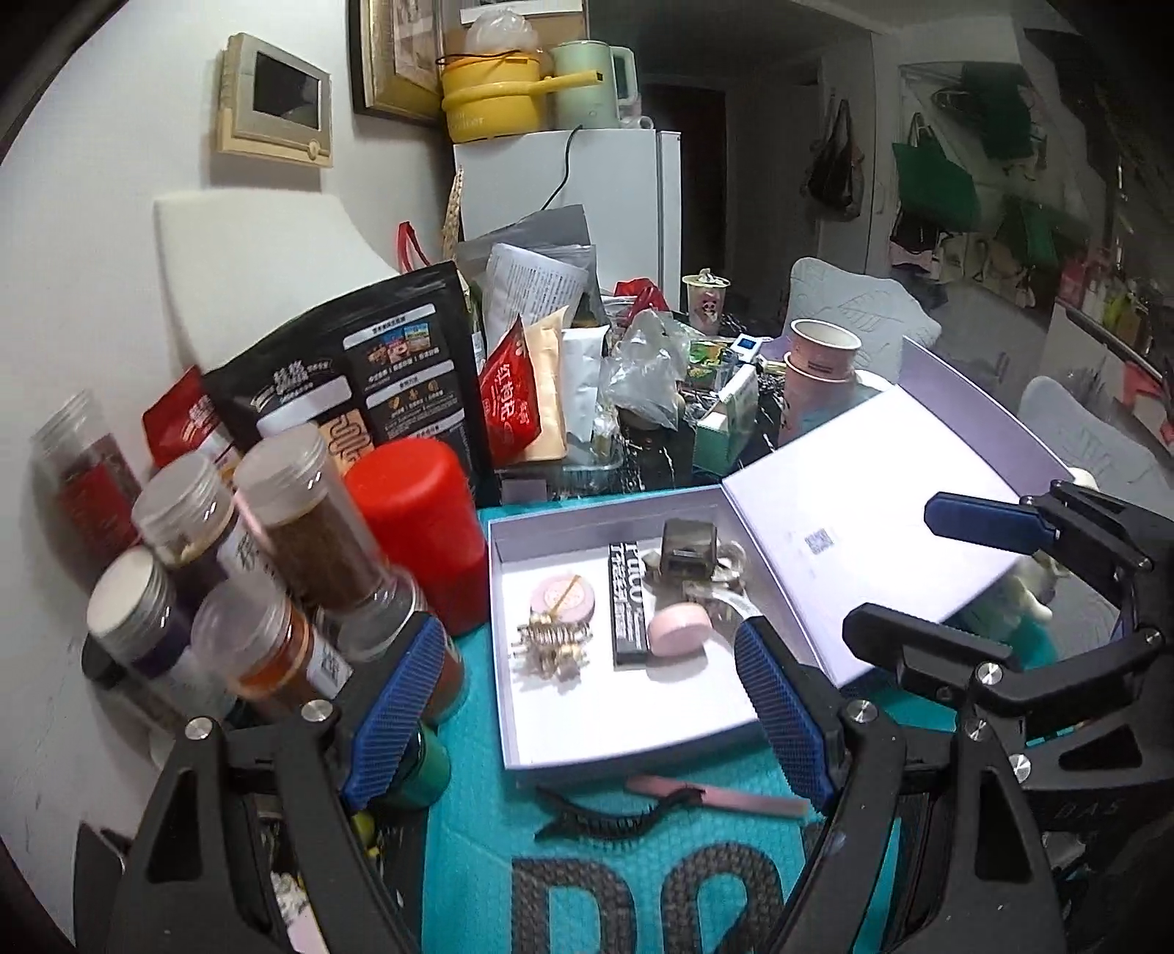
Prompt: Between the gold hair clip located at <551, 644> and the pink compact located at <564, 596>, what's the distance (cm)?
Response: 6.1 centimetres.

